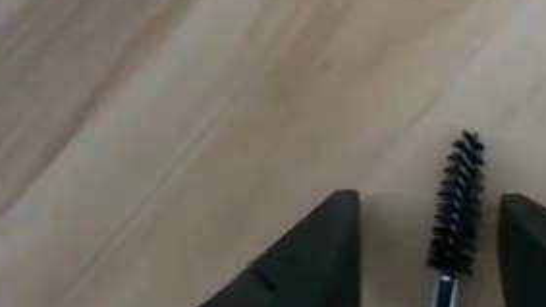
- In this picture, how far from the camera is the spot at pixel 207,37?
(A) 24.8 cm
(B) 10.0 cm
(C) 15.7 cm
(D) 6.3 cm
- B
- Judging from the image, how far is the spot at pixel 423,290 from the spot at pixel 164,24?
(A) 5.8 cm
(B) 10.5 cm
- A
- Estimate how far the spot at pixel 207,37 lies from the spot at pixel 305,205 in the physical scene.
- 3.0 cm
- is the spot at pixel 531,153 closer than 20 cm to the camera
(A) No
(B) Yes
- B
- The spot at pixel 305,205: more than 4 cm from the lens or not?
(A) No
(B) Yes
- B
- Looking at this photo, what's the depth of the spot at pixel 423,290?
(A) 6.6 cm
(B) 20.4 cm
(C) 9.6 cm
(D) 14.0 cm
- C
